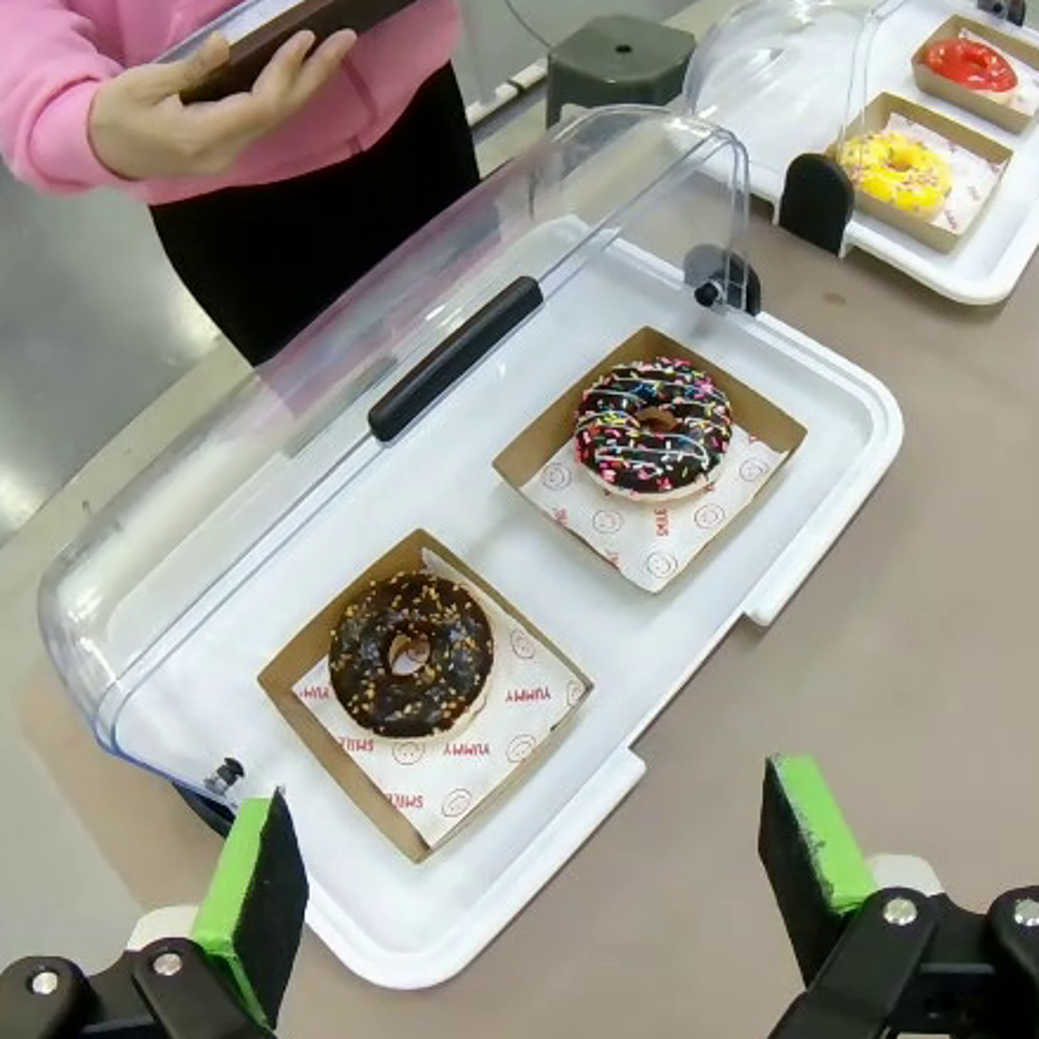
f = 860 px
With the photo rotated by one half turn, is the dark grey stool located at (624, 60) to the right or left of the chocolate donut located at (414, 610)? Answer: left
If the picture were mirrored vertically, on which side of the dark grey stool located at (624, 60) would the chocolate donut located at (414, 610) show up, right or left? Answer: left
Sweeping your gaze up the frame from its lower edge, which would you notice first, the dark grey stool located at (624, 60) or the chocolate donut located at (414, 610)? Answer: the chocolate donut
If a flash went off at the camera, which object would its light reach last, the chocolate donut located at (414, 610) or the dark grey stool located at (624, 60)? Answer: the dark grey stool
